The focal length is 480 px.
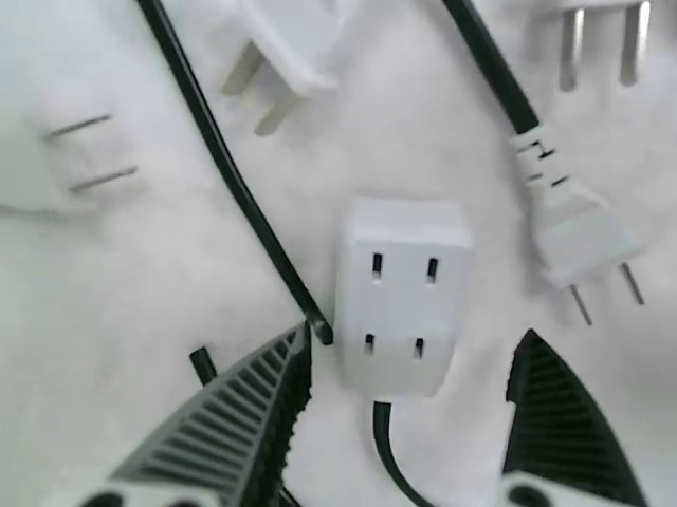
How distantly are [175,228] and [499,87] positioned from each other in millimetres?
87

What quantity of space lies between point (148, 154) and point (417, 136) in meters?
0.067

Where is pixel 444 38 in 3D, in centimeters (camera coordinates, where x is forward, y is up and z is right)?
(10.7, 4.8, 2.4)

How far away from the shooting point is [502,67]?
0.347ft

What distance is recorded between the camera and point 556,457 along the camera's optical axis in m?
0.080

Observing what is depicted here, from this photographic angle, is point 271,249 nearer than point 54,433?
Yes

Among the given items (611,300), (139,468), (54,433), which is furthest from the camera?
(54,433)

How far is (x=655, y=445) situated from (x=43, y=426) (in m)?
0.194

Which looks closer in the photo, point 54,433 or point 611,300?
point 611,300

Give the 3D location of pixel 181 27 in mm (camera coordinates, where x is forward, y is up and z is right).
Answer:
(108, 51, -35)

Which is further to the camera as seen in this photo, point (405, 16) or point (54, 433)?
point (54, 433)

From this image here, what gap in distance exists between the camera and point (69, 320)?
0.139 m

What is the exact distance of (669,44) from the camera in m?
0.106

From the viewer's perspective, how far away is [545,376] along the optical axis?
0.101 meters

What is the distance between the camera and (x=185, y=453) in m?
0.081

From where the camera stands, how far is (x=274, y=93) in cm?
11.3

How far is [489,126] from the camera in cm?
11.4

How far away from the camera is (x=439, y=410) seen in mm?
146

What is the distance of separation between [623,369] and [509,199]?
6.4 cm

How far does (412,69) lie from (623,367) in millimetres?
103

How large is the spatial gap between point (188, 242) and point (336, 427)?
0.073 meters

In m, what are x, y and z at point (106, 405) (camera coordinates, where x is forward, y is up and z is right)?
(0.150, -0.048, -0.073)

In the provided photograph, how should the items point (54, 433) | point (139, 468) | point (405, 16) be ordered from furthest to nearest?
1. point (54, 433)
2. point (405, 16)
3. point (139, 468)
